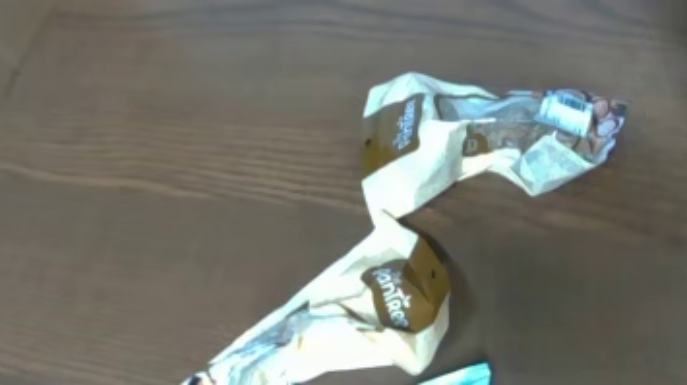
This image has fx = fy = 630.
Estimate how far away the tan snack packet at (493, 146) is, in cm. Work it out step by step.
Physical size ≈ 19.7 cm
Edges: (364, 146), (612, 146)
Size in pixels = 612 − 364 = 248 px
Distance from the camera = focal length × physical size ÷ size in pixels = 630 × 19.7 ÷ 248 = 50.0 cm
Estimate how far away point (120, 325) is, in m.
0.527
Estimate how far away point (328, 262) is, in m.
0.517
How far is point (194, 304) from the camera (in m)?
0.523
